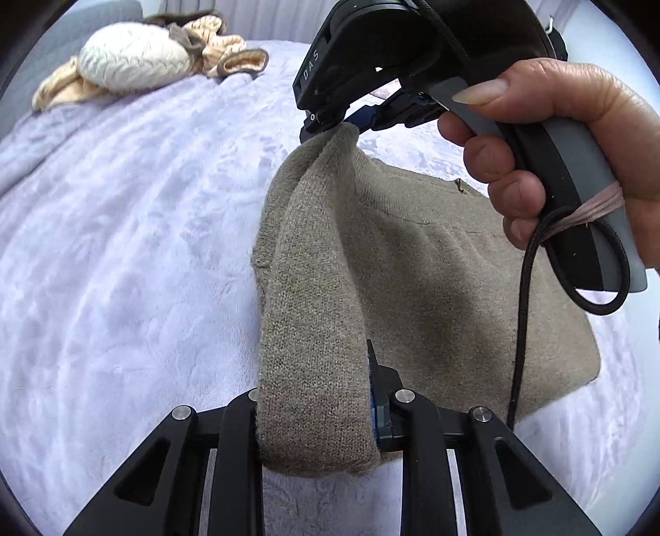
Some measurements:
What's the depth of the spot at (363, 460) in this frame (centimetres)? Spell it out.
Six centimetres

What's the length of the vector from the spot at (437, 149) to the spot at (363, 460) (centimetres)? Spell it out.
Forty-three centimetres

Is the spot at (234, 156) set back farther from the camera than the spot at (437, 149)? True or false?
False

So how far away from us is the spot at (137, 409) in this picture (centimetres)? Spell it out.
Eleven centimetres

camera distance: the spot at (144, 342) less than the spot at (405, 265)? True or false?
True

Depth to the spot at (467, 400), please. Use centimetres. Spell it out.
Fourteen centimetres

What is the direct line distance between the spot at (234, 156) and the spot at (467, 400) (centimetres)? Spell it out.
Thirty-two centimetres

